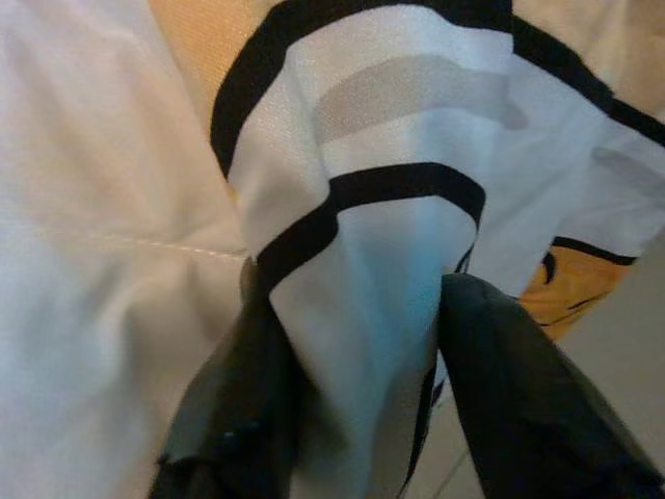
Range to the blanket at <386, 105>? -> 2.8 inches
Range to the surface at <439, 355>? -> 3.4 inches
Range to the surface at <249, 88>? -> 2.7 inches
